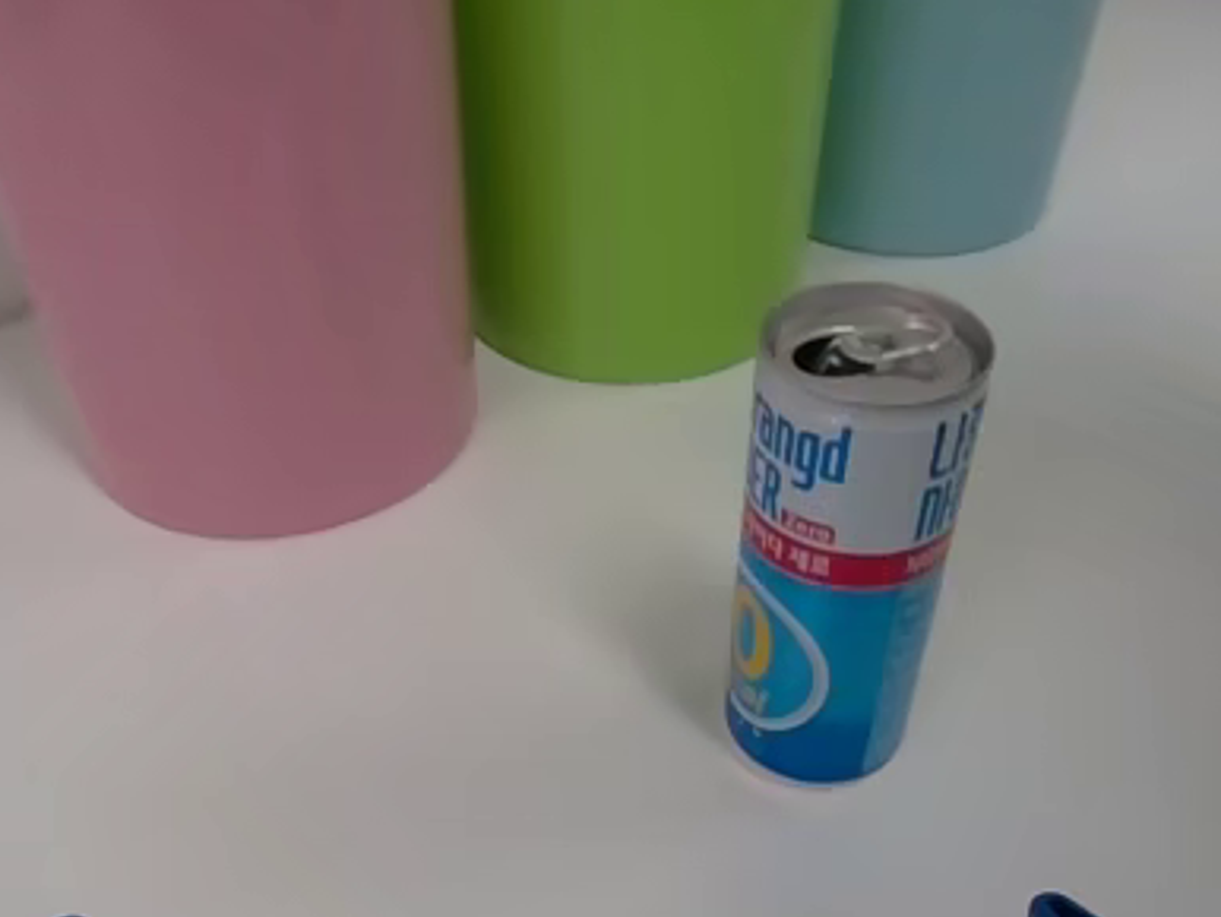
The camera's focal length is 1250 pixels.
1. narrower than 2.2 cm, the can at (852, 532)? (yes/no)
No.
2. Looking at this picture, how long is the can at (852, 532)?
13.5 cm.
